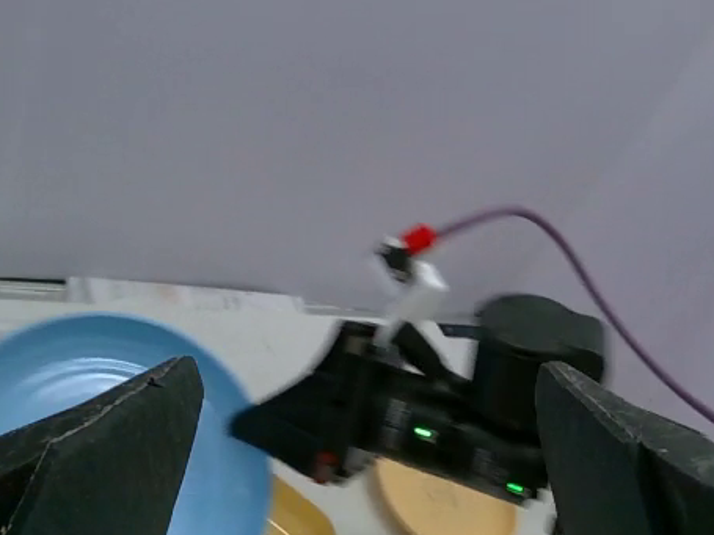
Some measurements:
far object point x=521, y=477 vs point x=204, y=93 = Point x=204, y=93
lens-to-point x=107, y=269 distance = 777 millimeters
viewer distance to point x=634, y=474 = 86 millimeters
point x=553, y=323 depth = 319 millimeters
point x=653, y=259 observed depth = 915 millimeters
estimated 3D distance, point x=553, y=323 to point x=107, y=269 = 616 millimeters
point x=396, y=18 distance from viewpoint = 677 millimeters
